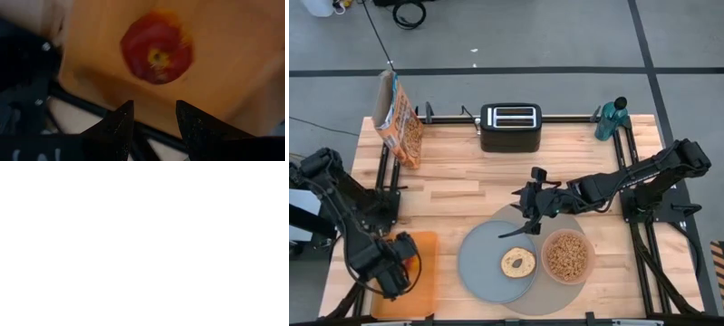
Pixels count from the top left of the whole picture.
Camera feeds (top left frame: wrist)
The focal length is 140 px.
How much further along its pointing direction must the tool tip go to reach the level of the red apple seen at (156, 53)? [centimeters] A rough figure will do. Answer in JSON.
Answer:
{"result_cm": 3}
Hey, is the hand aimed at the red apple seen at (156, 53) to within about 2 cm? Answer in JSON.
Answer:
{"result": false}
